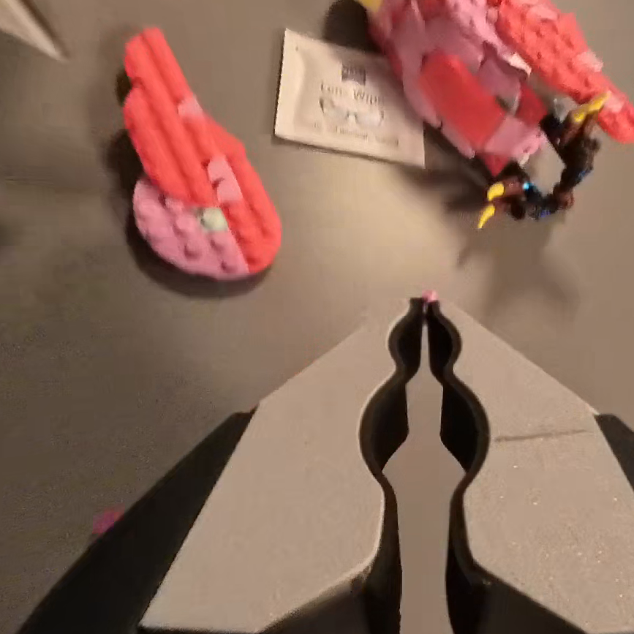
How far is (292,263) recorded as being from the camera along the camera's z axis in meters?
0.198

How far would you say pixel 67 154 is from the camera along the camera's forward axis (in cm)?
20.4

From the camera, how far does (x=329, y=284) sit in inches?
7.73

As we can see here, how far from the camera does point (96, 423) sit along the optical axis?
16.9 centimetres

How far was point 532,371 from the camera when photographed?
101mm

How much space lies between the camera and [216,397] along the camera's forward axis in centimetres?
17.5

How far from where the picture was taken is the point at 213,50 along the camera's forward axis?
0.233 m

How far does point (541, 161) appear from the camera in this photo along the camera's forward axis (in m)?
0.235
